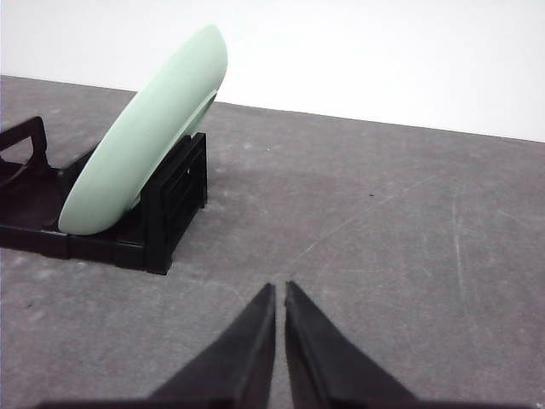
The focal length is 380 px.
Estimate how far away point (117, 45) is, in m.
0.695
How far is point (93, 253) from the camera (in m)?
0.313
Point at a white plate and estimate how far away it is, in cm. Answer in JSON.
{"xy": [165, 112], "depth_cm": 23.6}
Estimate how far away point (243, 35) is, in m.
0.662
